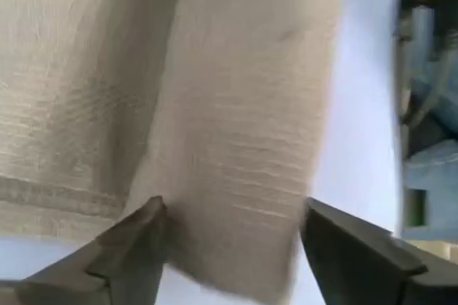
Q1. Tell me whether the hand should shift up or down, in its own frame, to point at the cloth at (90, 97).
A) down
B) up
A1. B) up

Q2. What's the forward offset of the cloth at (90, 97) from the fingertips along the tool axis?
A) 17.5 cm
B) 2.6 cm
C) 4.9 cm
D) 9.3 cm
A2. B) 2.6 cm

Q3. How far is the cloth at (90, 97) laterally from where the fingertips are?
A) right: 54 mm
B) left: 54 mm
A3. B) left: 54 mm

